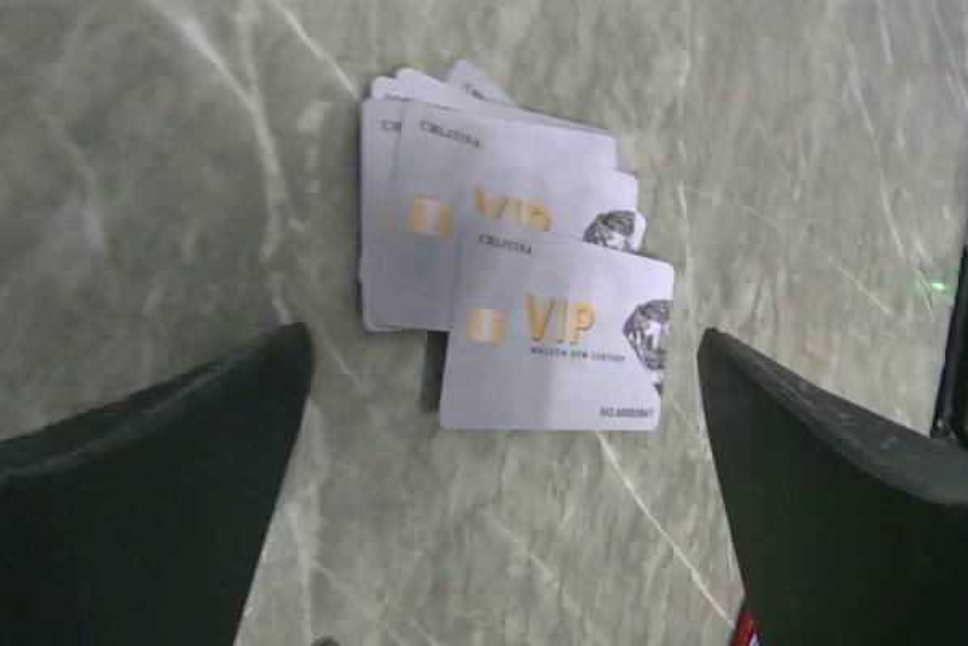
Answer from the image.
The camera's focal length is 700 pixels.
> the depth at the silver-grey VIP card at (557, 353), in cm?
20.1 cm
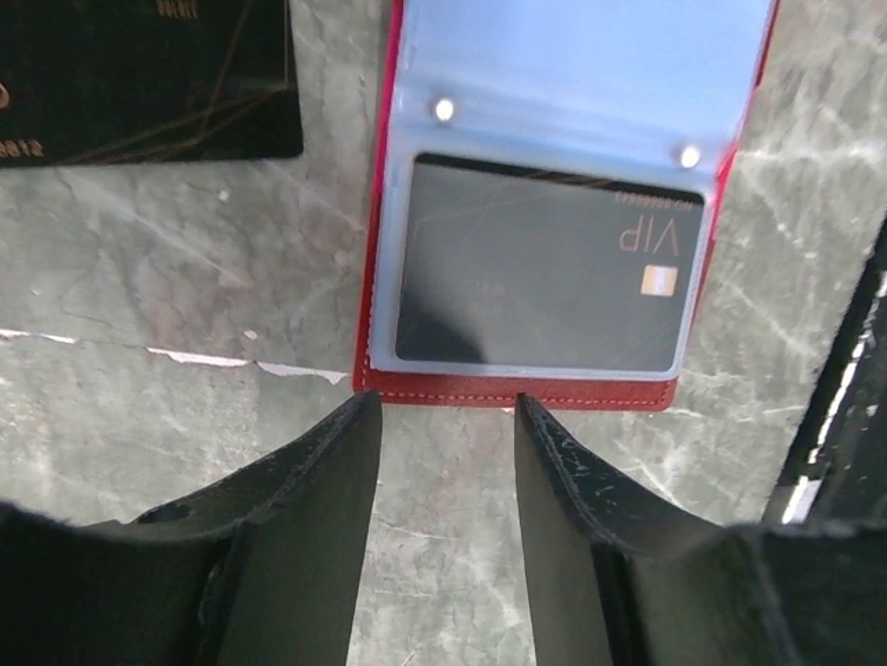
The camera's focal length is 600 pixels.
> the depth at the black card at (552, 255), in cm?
16.4 cm
